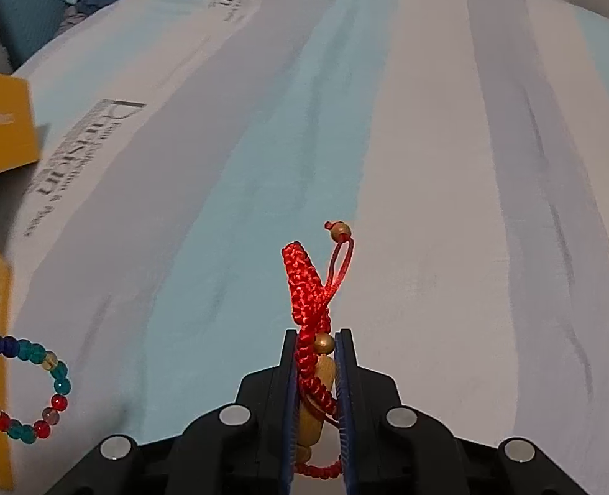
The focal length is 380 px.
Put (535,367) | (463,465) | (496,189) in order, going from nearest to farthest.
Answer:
(463,465) → (535,367) → (496,189)

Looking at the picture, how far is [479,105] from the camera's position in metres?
0.463

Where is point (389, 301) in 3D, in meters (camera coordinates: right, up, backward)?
(0.067, -0.043, -0.295)

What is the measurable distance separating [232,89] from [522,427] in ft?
1.692

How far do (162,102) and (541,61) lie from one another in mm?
652

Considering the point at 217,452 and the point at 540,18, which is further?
the point at 540,18

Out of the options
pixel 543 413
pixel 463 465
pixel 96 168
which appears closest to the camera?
pixel 463 465

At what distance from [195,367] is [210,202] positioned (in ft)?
0.547

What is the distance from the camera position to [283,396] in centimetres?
9.0

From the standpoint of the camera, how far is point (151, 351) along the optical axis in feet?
0.905

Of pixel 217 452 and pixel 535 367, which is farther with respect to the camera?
pixel 535 367

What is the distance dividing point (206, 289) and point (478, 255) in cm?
23.8

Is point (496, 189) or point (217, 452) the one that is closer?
point (217, 452)

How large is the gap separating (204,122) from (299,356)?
0.410 metres

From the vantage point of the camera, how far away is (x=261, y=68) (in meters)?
0.529

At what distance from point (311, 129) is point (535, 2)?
2.467 ft

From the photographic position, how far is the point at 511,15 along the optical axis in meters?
0.629

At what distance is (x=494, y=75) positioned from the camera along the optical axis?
1.680 ft

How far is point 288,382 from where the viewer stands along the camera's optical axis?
3.76 inches

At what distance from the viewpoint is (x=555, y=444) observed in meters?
0.213

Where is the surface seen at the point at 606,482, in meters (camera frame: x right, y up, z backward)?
(0.233, -0.185, -0.185)

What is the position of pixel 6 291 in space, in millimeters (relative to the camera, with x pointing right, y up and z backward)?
(-306, -45, -302)

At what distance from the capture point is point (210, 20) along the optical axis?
0.669m
